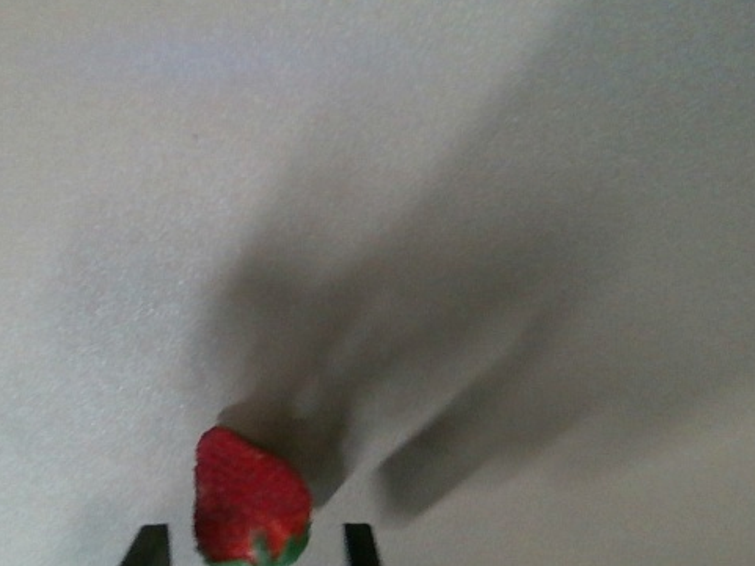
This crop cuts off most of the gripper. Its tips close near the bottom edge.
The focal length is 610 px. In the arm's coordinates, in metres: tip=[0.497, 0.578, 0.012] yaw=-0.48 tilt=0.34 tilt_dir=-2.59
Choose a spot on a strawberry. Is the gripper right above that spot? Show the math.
Strawberry: at (251, 497)
Going straight down, the gripper lands at: (255, 552)
Error right in the picture ≈ 0.002 m
Error up in the picture ≈ 0.025 m
Picture right, in the arm's axes = (cos(yaw), sin(yaw)) = (cos(-0.48), sin(-0.48)) = (0.887, -0.462)
Picture up, in the arm's axes = (-sin(yaw), cos(yaw)) = (0.462, 0.887)
Move = error right · picture right + error up · picture up = 0.002 · (0.887, -0.462) + 0.025 · (0.462, 0.887) = (0.013, 0.021) m
New position = tip + move = (0.497, 0.578) + (0.013, 0.021) = (0.510, 0.599) m
Length of the move = √(0.013² + 0.021²) = 0.025 m
Lined up (within 0.02 m)? 0.025 ≥ 0.02, so no
